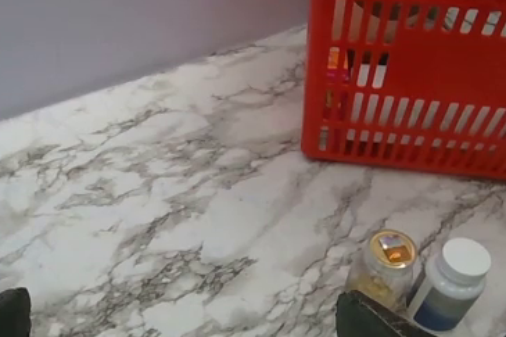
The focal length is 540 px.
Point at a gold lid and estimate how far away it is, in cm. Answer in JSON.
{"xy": [393, 248], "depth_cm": 43.3}
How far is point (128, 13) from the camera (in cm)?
66.4
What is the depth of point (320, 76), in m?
0.522
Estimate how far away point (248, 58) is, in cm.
75.6
